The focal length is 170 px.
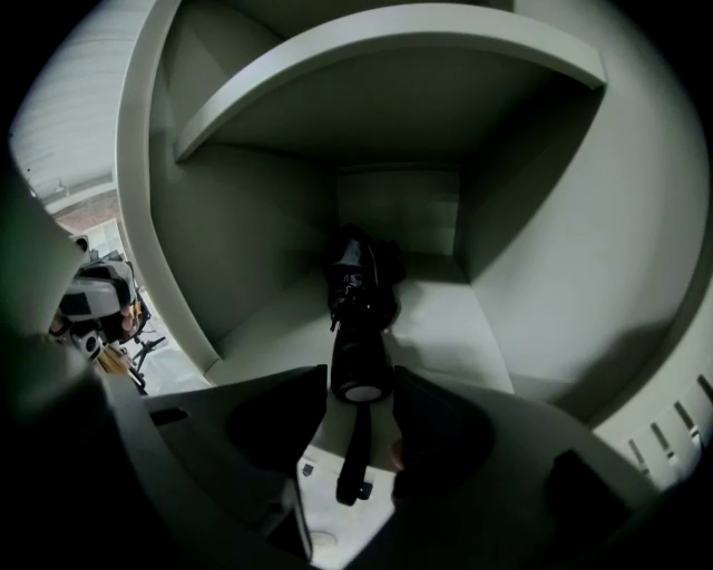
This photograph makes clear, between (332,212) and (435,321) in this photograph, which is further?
(332,212)

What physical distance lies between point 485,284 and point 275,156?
34.0 cm

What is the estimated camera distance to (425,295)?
0.226 m

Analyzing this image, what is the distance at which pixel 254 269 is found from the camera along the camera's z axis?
0.662ft

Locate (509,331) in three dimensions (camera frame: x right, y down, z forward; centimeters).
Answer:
(13.5, 4.2, 11.7)

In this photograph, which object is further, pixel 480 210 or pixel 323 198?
pixel 323 198

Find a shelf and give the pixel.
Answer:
(390, 68)

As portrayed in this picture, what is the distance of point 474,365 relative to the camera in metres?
0.120

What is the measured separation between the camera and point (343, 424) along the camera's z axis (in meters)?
0.090

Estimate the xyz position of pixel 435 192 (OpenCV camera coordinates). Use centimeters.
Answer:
(16.8, -20.3, 32.3)

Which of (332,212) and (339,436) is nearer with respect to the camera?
(339,436)

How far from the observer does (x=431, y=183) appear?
31.8cm

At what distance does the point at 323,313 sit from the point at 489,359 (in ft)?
0.600

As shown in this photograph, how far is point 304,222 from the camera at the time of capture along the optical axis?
0.291m

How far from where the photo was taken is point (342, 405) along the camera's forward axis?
10.2cm

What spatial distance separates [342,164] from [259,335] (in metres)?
0.373

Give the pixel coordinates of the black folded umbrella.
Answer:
(357, 317)

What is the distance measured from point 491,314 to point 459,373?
88 millimetres

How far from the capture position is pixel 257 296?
0.211m
